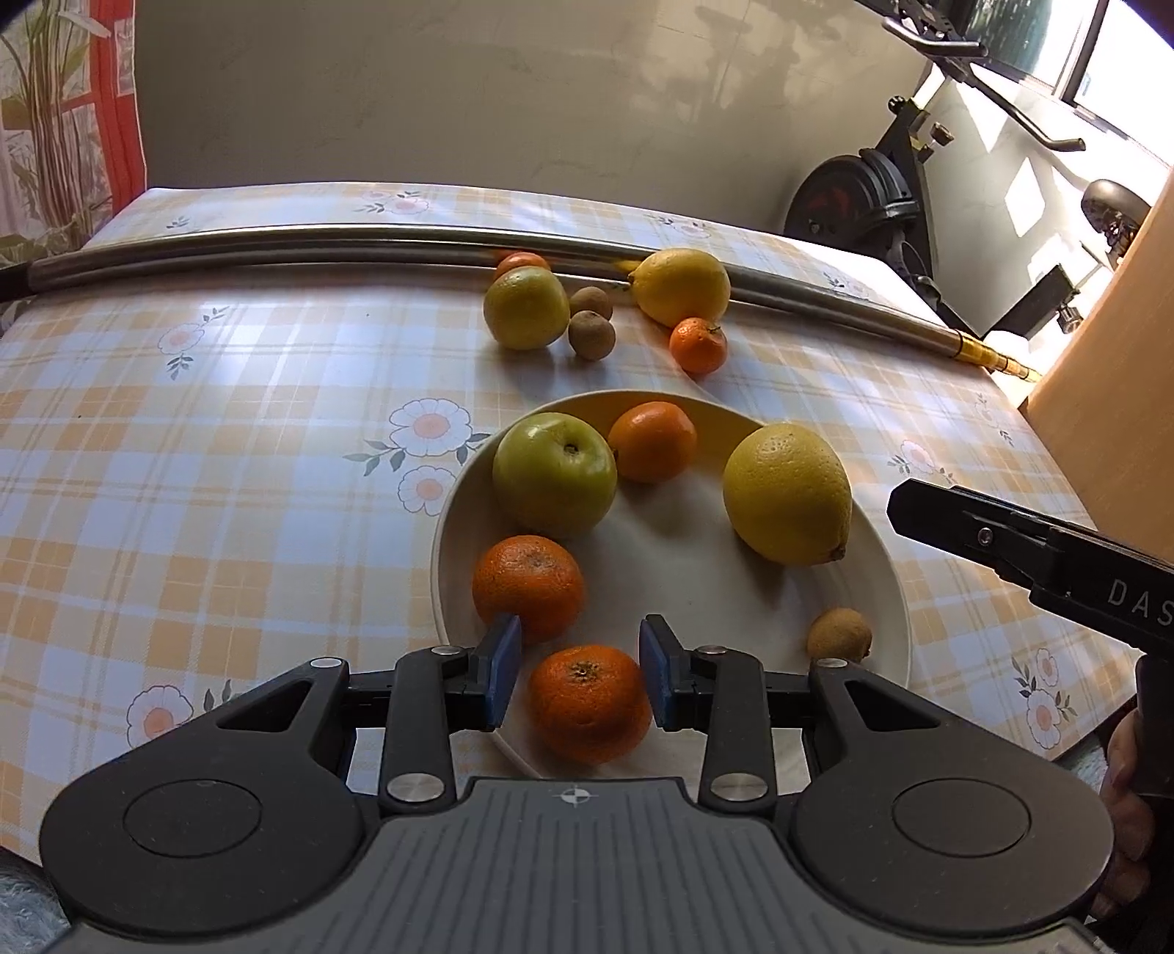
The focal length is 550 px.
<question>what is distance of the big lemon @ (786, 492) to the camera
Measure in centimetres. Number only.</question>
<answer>21.2</answer>
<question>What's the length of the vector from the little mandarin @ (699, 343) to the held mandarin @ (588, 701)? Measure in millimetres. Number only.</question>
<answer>243</answer>
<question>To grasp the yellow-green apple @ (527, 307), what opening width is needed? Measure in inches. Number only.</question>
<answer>1.8</answer>
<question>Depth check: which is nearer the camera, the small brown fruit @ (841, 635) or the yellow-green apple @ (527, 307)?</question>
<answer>small brown fruit</answer>
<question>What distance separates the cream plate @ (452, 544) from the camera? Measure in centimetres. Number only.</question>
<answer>19.5</answer>
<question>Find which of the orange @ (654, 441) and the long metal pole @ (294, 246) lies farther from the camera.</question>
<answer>long metal pole</answer>
